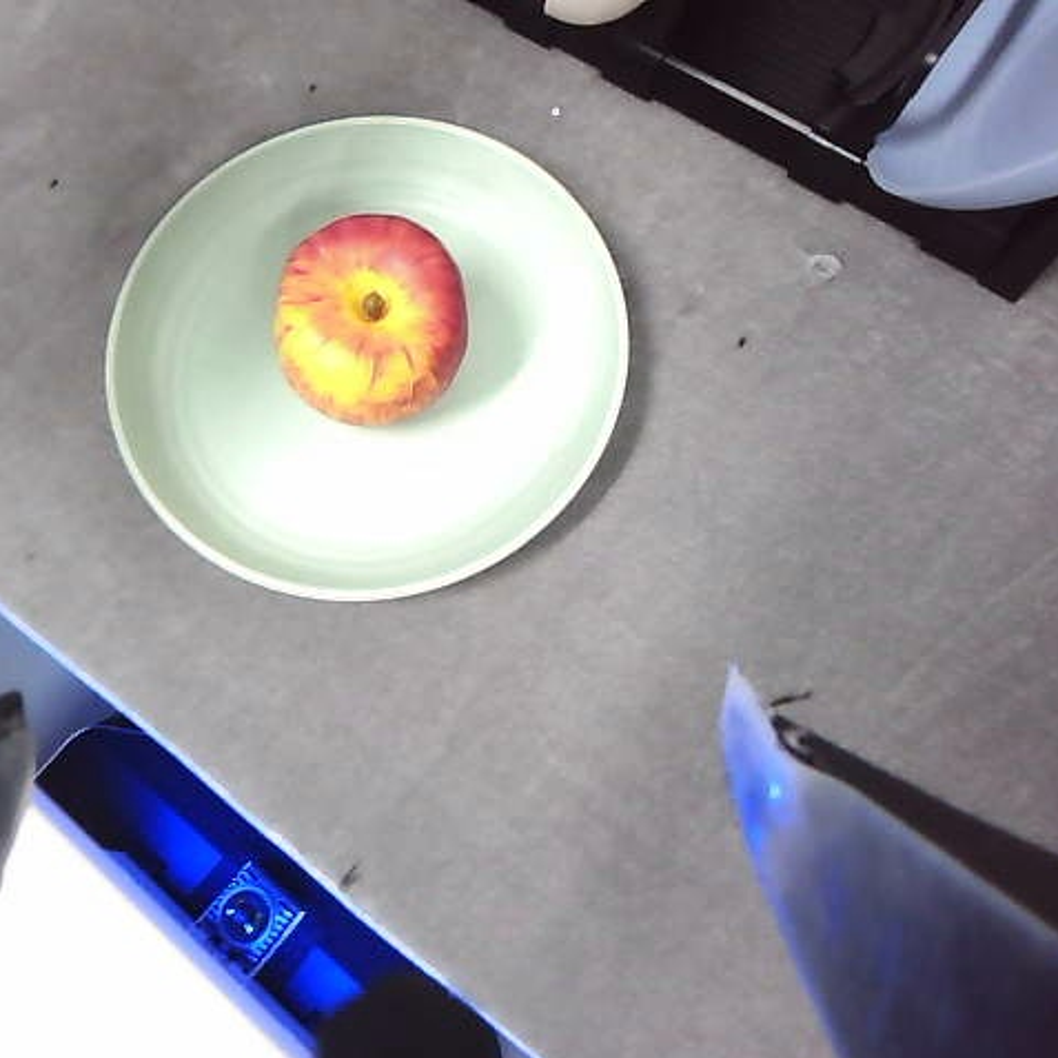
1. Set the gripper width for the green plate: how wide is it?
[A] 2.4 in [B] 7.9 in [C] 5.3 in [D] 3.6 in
[B] 7.9 in
